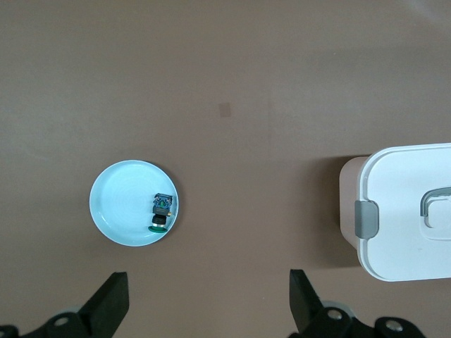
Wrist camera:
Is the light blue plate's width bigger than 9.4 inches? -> no
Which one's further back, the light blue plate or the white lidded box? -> the light blue plate
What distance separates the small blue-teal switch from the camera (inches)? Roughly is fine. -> about 22 inches
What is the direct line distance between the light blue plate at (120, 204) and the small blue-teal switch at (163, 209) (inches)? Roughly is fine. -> about 4 inches
